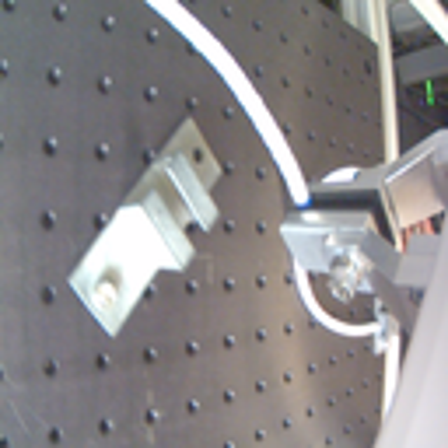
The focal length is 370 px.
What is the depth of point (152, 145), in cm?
17.8
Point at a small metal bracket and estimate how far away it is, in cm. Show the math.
Position in the image: (148, 236)
Edges: (123, 207), (191, 257)
Size in the image = √((191 − 123)² + (257 − 207)²) = 84 px
True size ≈ 3.4 cm
Distance = focal length × true size ÷ size in the image = 370 × 3.4 ÷ 84 = 15.0 cm
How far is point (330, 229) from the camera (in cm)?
10.9
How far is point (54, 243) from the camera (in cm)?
14.9
